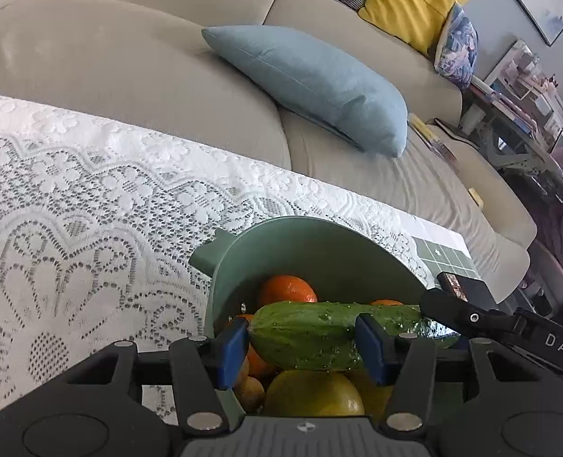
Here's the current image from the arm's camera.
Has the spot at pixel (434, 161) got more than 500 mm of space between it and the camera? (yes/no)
yes

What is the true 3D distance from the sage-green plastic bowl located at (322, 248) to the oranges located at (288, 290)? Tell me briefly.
Just about 45 mm.

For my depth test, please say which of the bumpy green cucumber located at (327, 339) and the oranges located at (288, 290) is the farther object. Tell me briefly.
I think the oranges.

